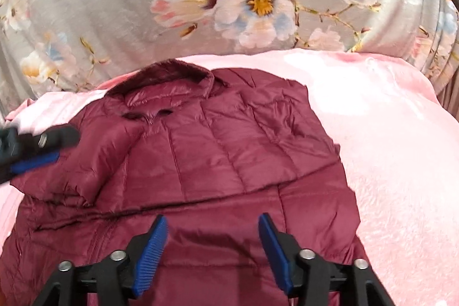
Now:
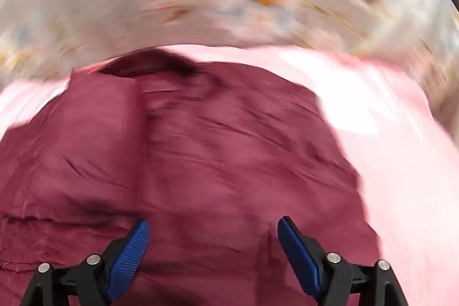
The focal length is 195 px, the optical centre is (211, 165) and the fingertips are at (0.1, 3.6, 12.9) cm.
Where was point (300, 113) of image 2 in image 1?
[287, 101]
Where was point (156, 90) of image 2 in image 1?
[173, 94]
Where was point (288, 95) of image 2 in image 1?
[279, 88]
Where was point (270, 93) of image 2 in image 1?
[264, 89]
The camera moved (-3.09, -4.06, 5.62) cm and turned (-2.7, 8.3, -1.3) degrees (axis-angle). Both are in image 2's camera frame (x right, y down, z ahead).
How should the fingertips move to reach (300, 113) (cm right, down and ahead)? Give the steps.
Same point in image 1: (287, 101)
Lens distortion: noticeable, but triangulation still works here
Corrected for the turn = (287, 101) rotated by (2.7, -8.3, 1.3) degrees = (258, 95)
Shift in x = 258 − 300 = -42 px
Pixels from centre = 258 − 211 = 47 px
Depth = (focal length × move right − pixels from centre × move ahead) / shift = (195 × (-3.09) − 47 × 5.62) / (-42) = (-602.55 − 264.14) / (-42) = -866.69 / (-42) = 20.6 cm
Right of the camera ≈ 10.4 cm
Down from the camera ≈ -6.1 cm
From the fingertips = (right, down, depth) − fingertips = (10.4, -6.1, 20.6) − (0.1, 3.6, 12.9) = (10.3, -9.7, 7.7) cm
Between the fingers? no
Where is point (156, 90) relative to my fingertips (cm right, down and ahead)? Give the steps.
Same point in image 1: (173, 94)
Lens distortion: too large to triangulate
Depth ≈ 28.3 cm
Right of the camera ≈ -8.8 cm
Down from the camera ≈ -11.9 cm
From the fingertips = (right, down, depth) − fingertips = (-8.8, -11.9, 28.3) − (0.1, 3.6, 12.9) = (-8.9, -15.5, 15.4) cm
Between the fingers? no
